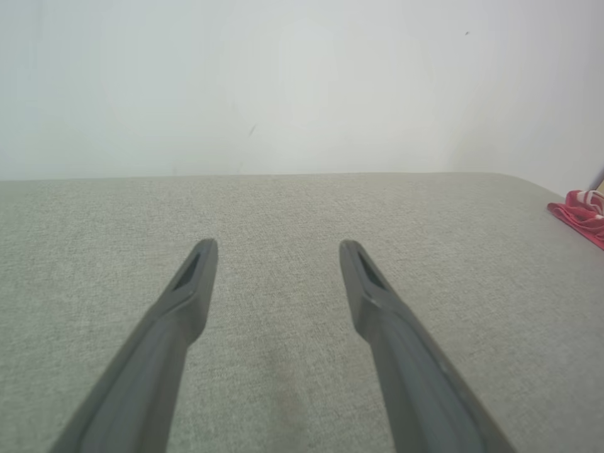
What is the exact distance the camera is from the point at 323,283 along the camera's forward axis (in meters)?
0.197

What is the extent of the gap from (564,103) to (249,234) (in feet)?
3.139

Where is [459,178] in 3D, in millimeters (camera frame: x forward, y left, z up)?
(465, -227, 69)

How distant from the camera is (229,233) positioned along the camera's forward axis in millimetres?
221

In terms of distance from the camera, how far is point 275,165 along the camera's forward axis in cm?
54.1

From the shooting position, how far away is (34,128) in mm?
350

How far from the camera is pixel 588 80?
79.1cm

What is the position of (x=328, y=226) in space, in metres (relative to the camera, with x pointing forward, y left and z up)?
(0.258, -0.021, 0.000)

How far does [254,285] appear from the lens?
0.182 m

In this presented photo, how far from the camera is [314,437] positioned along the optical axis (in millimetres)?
124

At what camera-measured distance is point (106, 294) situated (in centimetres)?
15.3

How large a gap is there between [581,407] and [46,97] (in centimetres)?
56.1

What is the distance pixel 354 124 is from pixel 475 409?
1.828 ft

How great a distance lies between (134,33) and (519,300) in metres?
0.479

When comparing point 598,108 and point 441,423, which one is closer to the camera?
point 441,423

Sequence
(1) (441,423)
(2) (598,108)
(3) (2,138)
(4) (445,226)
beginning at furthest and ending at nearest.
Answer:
(2) (598,108) → (3) (2,138) → (4) (445,226) → (1) (441,423)

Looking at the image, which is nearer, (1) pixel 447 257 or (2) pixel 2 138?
(1) pixel 447 257

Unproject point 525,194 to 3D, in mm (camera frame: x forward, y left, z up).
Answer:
(469, -321, 47)

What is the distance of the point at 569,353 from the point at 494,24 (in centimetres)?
61.8

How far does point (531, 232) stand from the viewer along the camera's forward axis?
34.2cm

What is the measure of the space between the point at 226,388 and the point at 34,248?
0.489ft

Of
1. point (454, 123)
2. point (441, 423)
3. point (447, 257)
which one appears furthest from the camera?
point (454, 123)

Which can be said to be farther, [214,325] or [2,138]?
[2,138]
